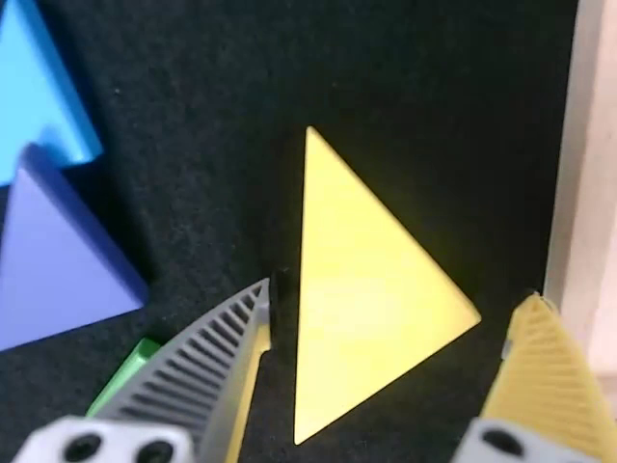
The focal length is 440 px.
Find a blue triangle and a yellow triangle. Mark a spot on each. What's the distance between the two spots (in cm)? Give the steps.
Blue triangle: pixel (67, 279), depth ≈ 10.9 cm
Yellow triangle: pixel (380, 325), depth ≈ 12.1 cm
Gap across the image ≈ 8.1 cm
Depth gap = 12.1 − 10.9 = 1.2 cm
Total distance = √(gap across the image² + depth gap²) = √(8.1² + 1.2²) = 8.2 cm
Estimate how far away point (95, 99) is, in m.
0.10
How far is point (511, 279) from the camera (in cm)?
11.9
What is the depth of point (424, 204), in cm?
11.0
